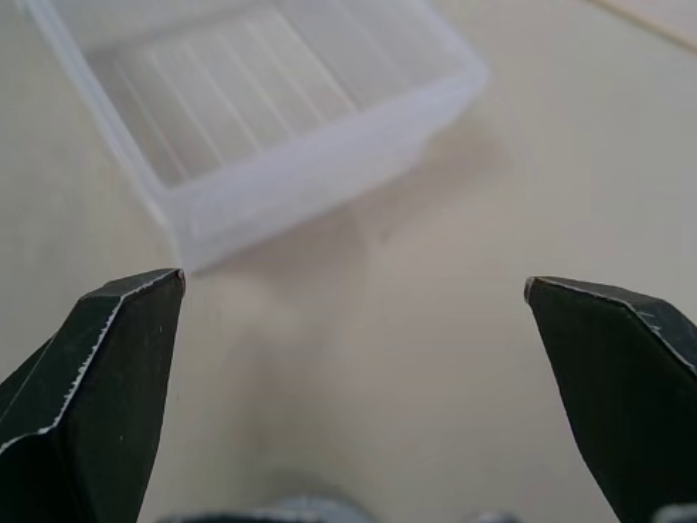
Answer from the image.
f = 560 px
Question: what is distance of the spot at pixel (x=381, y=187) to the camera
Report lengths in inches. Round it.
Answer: 7 inches

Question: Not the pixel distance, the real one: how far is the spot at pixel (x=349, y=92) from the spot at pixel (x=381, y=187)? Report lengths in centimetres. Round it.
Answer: 4 centimetres

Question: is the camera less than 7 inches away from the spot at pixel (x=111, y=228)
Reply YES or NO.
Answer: YES

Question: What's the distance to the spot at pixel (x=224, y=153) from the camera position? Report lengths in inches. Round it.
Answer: 6 inches

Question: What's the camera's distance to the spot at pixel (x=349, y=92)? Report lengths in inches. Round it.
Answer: 7 inches

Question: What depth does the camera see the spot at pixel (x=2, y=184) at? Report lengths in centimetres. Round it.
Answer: 14 centimetres

